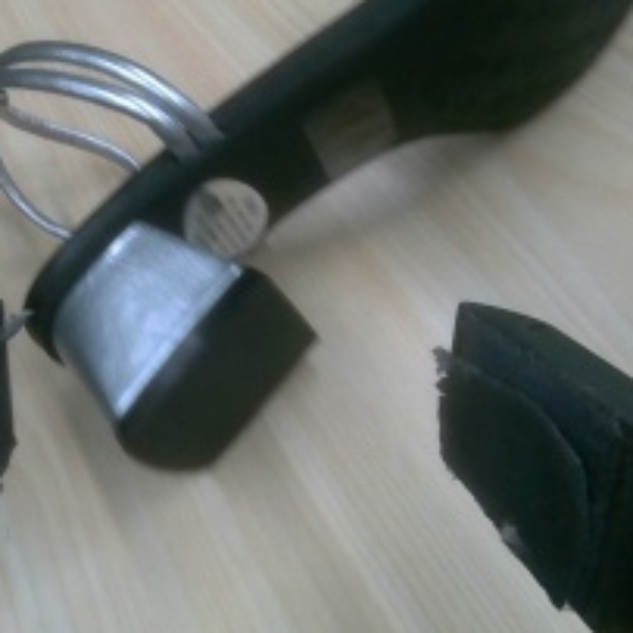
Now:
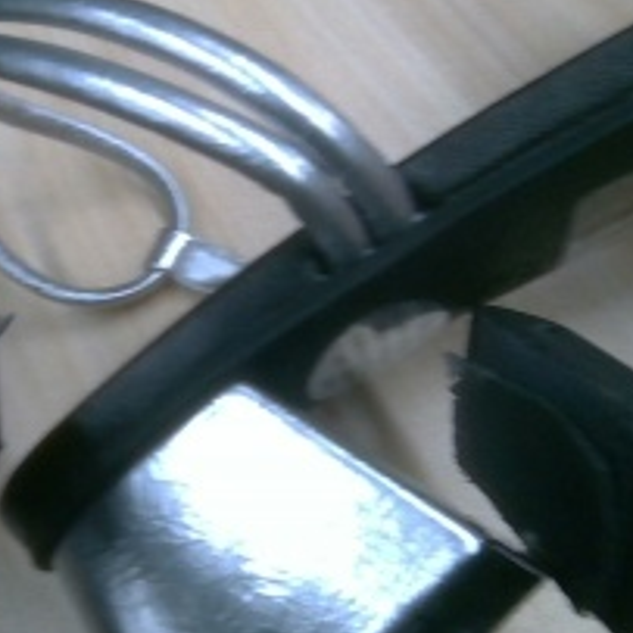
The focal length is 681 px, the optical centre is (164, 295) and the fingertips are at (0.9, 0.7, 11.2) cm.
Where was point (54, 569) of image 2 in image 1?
[64, 362]
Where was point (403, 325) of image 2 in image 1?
[229, 195]
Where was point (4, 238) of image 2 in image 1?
[37, 211]
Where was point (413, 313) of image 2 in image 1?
[229, 186]
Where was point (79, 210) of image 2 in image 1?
[84, 192]
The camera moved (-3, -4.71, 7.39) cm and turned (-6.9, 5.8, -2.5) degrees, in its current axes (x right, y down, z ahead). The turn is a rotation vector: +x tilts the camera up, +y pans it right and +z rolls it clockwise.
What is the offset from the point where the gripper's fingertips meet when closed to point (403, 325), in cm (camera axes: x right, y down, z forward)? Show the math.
Match in image 1: (229, 195)
Lens distortion: small
Without the rotation = (229, 195) rotated by (6.9, -5.8, 2.5) degrees = (167, 111)
Shift in x = 167 - 403 = -236 px
Pixels from centre = 167 - 164 = 3 px
Depth = (focal length * move right - pixels from centre * move ahead) / shift = (681 * (-3) - 3 * 7.39) / (-236) = (-2043 - 22.17) / (-236) = -2065.17 / (-236) = 8.8 cm
Right of the camera = (x - centre x) * depth / focal length = (403 - 164) * 8.8 / 681 = 3.1 cm
Down from the camera = (y - centre y) * depth / focal length = (325 - 295) * 8.8 / 681 = 0.4 cm
Offset = (right, down, depth) - fingertips = (3.1, 0.4, 8.8) - (0.9, 0.7, 11.2) = (2.2, -0.3, -2.4) cm
Between the fingers? maybe
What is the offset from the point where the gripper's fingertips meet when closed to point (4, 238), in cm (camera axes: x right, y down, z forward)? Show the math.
Match in image 1: (37, 211)
Lens distortion: small
Without the rotation = (37, 211) rotated by (6.9, -5.8, 2.5) degrees = (-34, 116)
Shift in y = 116 - 238 = -122 px
Pixels from centre = 116 - 295 = -179 px
Depth = (focal length * move down - pixels from centre * move ahead) / shift = (681 * (-4.71) - (-179) * 7.39) / (-122) = (-3207.51 - (-1322.81)) / (-122) = -1884.7 / (-122) = 15.4 cm
Right of the camera = (x - centre x) * depth / focal length = (4 - 164) * 15.4 / 681 = -3.6 cm
Down from the camera = (y - centre y) * depth / focal length = (238 - 295) * 15.4 / 681 = -1.3 cm
Offset = (right, down, depth) - fingertips = (-3.6, -1.3, 15.4) - (0.9, 0.7, 11.2) = (-4.5, -2.0, 4.2) cm
Between the fingers? no
